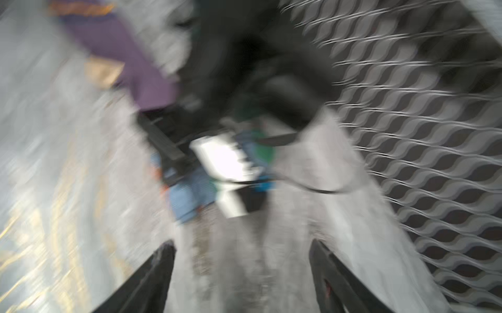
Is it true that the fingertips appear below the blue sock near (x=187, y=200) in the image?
Yes.
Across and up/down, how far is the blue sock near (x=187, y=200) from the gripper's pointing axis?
Left: 2.9 in / down: 3.1 in.
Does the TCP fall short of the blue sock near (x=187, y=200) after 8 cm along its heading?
Yes.
